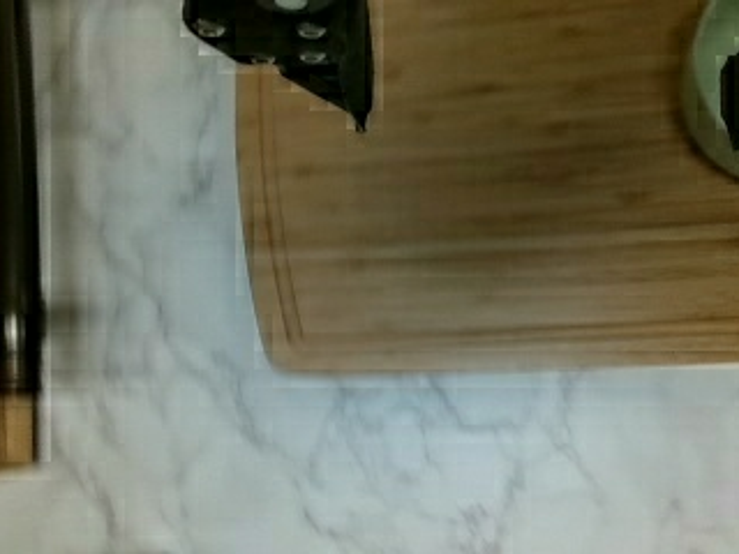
What's the camera's distance to the spot at pixel (631, 178)?

39.3 cm

Estimate depth: the spot at pixel (199, 54).

46.3 cm

how far away is the spot at pixel (137, 527) from the camera in this shot

43.2 cm

